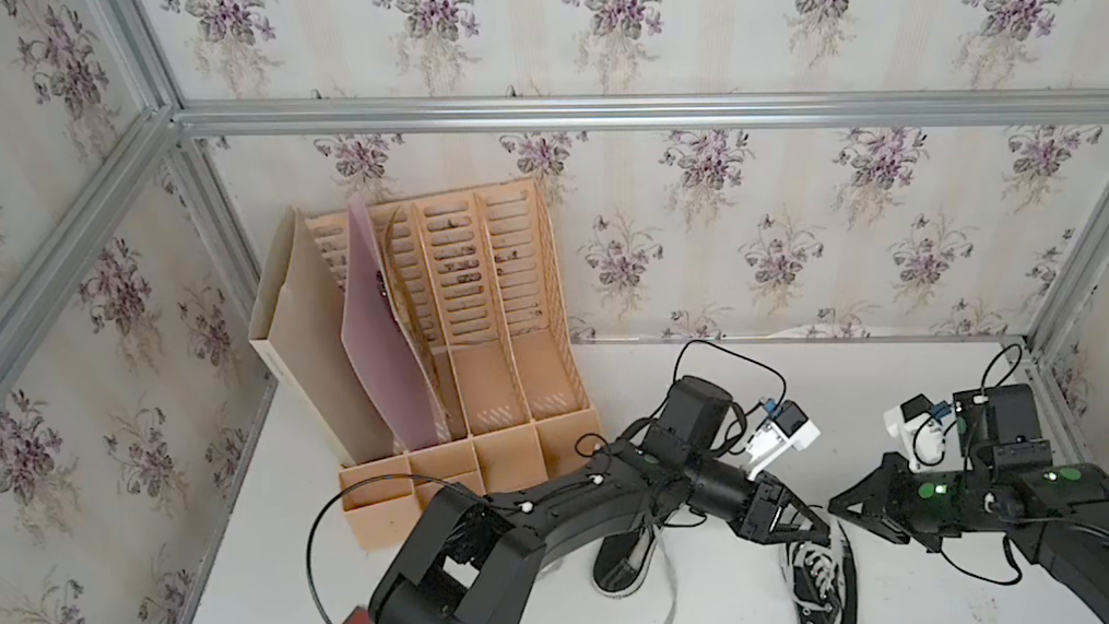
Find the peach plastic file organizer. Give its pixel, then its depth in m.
(474, 271), 1.115 m
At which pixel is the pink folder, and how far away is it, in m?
(394, 372), 1.009 m
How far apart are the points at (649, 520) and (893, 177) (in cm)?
62.6
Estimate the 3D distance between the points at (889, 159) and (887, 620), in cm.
59.3
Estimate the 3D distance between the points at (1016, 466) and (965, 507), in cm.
6.0
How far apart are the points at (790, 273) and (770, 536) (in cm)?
51.4
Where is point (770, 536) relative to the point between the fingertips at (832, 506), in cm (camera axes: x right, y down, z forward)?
-6.8, 2.8, -2.1
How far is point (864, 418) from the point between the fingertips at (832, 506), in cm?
9.9
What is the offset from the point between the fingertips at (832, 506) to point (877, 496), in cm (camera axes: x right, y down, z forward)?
1.9, -2.0, -9.7
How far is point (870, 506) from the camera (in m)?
0.74
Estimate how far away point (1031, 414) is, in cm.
66.6
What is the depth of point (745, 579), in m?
0.97
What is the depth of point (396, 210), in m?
0.99
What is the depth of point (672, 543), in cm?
100.5
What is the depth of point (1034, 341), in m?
1.26
